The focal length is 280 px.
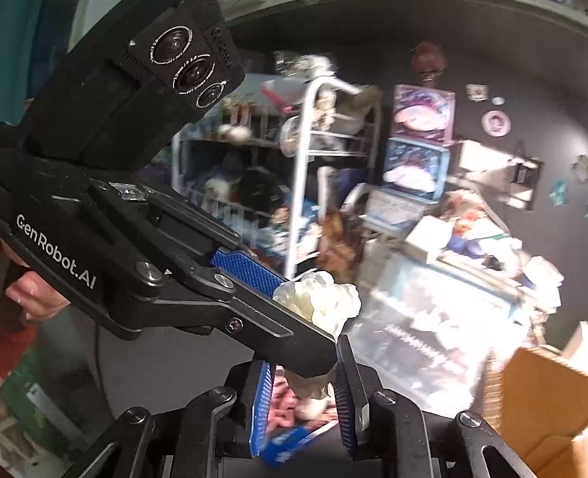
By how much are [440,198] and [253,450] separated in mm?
458

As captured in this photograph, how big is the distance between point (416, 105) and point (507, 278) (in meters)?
0.278

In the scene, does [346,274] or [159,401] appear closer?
[159,401]

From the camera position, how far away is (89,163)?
3.52 inches

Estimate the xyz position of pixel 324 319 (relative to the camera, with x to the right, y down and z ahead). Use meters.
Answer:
(0.013, 0.033, 0.114)

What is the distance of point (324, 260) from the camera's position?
1.693 ft

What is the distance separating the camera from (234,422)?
6.5cm

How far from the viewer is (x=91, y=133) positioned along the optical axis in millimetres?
79

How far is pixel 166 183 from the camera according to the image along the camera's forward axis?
676 mm

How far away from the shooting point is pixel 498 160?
423 mm

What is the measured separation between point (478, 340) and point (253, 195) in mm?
408

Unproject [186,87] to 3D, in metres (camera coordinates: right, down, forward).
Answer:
(-0.046, -0.067, 0.105)

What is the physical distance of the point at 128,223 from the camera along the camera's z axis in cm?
7.6

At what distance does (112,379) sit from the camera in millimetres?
274

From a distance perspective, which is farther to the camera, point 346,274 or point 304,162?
point 346,274

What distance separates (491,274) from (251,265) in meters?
0.341

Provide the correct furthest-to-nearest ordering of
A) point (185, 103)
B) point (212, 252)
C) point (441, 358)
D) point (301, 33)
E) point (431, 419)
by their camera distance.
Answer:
point (301, 33), point (441, 358), point (212, 252), point (185, 103), point (431, 419)

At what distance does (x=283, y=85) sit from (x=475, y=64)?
1.212ft

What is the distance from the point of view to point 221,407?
68mm

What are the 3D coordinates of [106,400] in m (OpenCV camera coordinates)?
(-0.226, 0.184, 0.243)

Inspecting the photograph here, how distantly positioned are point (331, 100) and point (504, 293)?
14.84 inches

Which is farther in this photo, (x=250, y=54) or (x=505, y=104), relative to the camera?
(x=250, y=54)

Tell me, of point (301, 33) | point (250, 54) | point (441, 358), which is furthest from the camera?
point (250, 54)
